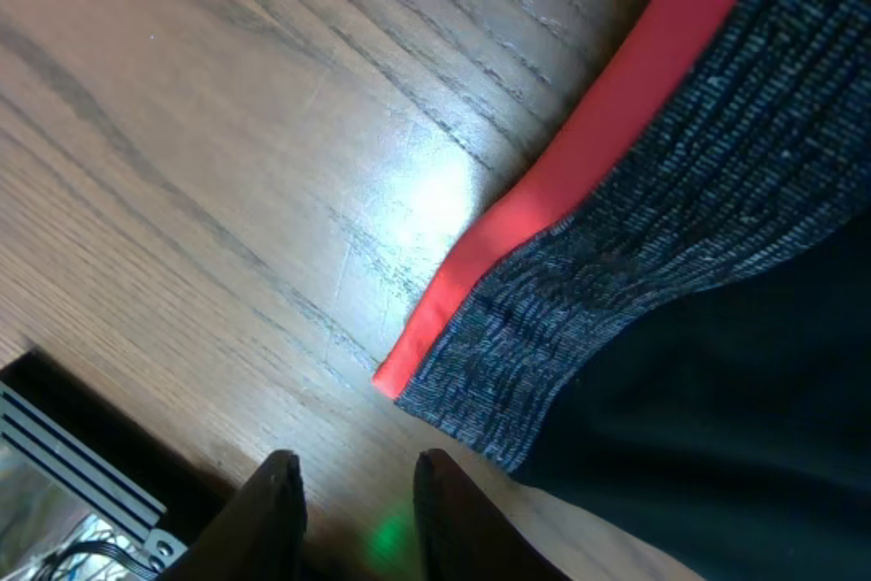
What's the horizontal offset of the black fabric at [704, 443] from the tool tip in this view in cm? Roughly is fine. right by 9
Camera distance of the black fabric at [704, 443] in cm? Roughly is fine. 13
